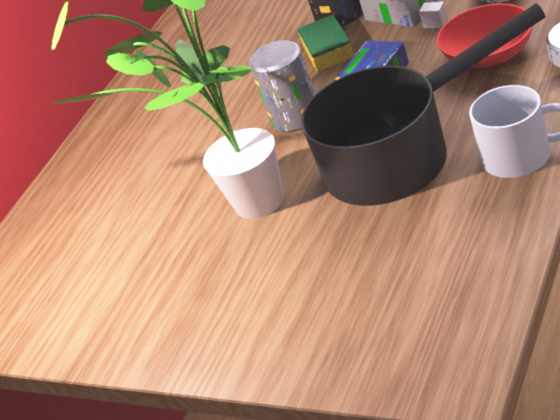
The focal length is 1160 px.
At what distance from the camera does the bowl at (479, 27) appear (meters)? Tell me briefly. 1.66m.
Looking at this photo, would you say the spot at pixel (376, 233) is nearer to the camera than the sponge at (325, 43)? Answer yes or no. yes
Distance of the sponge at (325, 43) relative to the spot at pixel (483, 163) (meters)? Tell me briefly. ~0.40m
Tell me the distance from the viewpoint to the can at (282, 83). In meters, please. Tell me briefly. Looks like 1.58m.
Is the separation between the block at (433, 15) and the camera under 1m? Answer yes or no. no
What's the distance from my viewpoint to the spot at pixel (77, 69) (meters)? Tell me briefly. Around 1.83m.
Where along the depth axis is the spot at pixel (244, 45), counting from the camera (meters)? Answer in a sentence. Its depth is about 1.86m.
